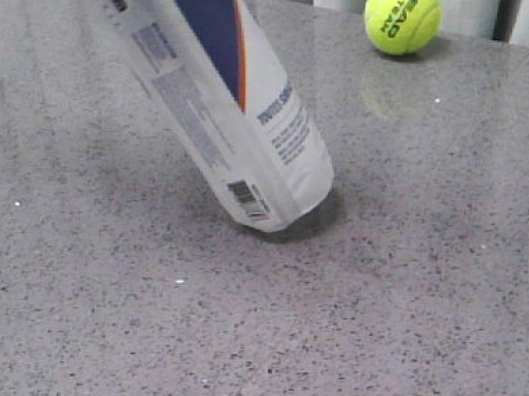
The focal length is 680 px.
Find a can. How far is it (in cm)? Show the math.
Location: (231, 106)
Opposite edges: (162, 117), (271, 47)
Size in the image = sqrt((271 - 162)^2 + (117 - 47)^2) = 130 px
Actual size: about 7.0 cm
Depth = focal length * actual size / size in the image = 680 * 7.0 / 130 = 36.6 cm
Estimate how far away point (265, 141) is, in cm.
37.9
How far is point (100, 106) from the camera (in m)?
0.568
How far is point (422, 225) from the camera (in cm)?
43.8
